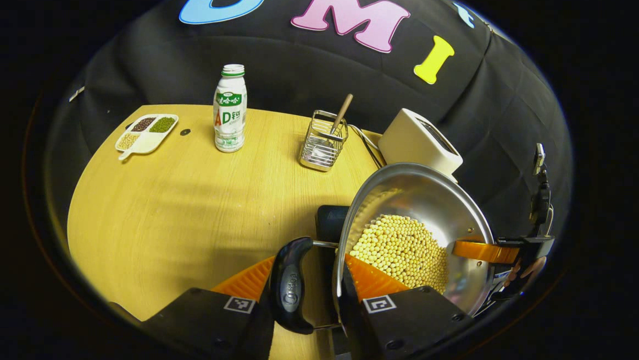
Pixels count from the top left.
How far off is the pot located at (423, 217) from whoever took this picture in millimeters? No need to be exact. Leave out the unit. 247
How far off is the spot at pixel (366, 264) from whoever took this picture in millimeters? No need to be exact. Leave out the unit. 118
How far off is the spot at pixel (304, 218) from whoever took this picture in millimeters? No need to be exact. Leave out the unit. 291
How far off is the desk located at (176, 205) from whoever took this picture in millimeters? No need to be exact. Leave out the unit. 219
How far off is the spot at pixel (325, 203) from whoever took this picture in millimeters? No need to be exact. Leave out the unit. 325
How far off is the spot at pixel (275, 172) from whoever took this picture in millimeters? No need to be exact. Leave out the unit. 340
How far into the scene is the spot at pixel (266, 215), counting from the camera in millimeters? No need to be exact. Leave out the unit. 272
